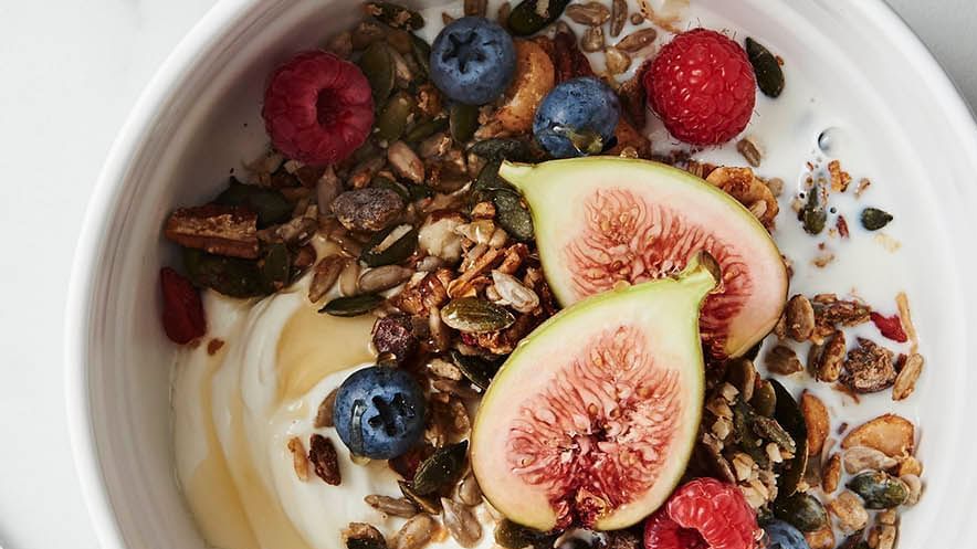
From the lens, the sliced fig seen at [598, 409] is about thirty-one centimetres away.
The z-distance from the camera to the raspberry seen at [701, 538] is thirty-one centimetres.
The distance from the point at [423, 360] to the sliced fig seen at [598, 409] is three centimetres.
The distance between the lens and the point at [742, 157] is thirty-two centimetres.
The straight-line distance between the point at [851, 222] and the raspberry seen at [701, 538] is six centimetres.
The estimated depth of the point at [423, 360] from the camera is thirty-three centimetres.
